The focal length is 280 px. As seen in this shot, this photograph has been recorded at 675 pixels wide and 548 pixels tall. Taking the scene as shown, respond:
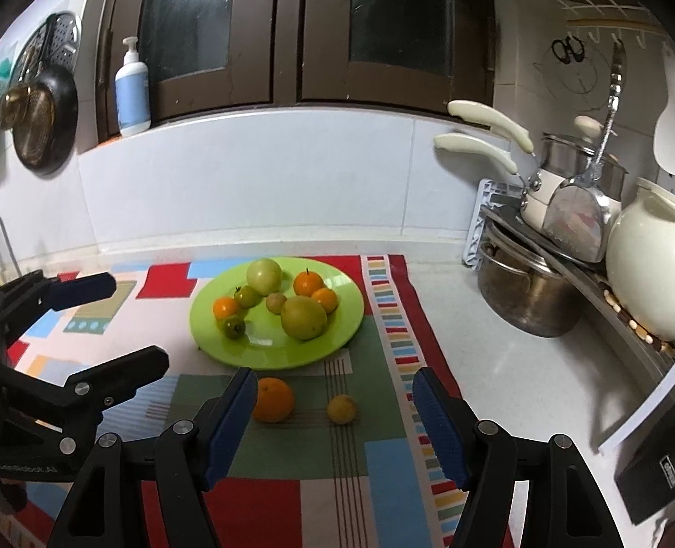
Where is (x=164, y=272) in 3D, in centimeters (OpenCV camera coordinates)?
(-29.6, -0.8, 41.9)

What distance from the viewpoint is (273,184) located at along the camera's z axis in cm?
41.2

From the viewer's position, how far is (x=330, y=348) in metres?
0.282

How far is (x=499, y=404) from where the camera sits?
24.0 cm

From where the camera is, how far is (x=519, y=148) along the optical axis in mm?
391

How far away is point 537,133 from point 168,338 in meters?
0.670

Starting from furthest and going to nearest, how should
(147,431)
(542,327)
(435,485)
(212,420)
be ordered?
(542,327) → (147,431) → (435,485) → (212,420)

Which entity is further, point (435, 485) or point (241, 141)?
point (241, 141)

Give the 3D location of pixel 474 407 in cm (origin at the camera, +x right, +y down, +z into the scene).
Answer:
(14.0, 13.3, 23.9)

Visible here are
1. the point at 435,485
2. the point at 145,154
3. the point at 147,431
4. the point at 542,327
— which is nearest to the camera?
the point at 435,485

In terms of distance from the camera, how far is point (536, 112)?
0.349 m

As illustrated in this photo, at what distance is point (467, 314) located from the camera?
37.1 cm

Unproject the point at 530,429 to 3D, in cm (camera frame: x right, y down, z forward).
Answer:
(20.2, 15.6, 20.7)

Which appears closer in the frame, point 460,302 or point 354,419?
point 354,419

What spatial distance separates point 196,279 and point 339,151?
298 mm

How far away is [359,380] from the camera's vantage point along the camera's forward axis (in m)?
0.271

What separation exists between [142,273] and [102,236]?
0.137m

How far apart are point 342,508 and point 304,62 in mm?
565

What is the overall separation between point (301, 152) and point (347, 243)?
0.164 meters

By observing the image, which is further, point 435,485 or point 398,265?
point 398,265

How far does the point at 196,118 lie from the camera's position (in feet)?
1.223

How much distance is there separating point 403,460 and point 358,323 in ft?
0.529

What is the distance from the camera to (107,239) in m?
0.412
